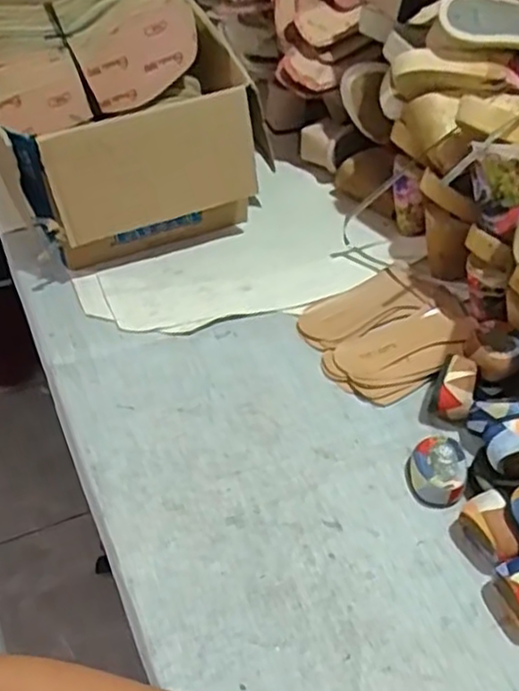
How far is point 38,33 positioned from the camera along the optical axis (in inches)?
33.86

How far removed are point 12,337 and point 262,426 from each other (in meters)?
1.122

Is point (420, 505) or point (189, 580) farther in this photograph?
point (420, 505)

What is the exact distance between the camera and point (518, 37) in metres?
0.727

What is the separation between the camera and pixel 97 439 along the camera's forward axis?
67.6 cm

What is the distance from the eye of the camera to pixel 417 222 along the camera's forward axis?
0.859 metres

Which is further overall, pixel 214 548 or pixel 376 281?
pixel 376 281

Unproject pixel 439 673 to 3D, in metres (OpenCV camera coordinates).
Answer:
(0.147, 0.265, 0.534)

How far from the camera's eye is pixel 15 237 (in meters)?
0.875

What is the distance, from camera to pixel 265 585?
1.915ft

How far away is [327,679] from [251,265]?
0.501 metres

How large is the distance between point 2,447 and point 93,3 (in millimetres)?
956

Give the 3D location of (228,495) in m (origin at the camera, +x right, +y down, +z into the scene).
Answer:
(-0.030, 0.144, 0.645)

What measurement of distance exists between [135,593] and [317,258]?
0.460 m

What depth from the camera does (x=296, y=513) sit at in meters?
0.631

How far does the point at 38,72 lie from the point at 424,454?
0.593 meters

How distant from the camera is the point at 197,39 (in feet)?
2.715

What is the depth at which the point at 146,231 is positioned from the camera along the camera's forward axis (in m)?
0.842

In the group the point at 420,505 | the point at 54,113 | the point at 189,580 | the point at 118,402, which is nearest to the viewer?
the point at 189,580

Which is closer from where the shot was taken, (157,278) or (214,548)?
(214,548)

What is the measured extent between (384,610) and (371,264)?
0.423 meters

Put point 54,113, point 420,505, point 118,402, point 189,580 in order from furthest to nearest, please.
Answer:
point 54,113 → point 118,402 → point 420,505 → point 189,580

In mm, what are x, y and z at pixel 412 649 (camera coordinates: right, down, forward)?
(127, 251, 547)
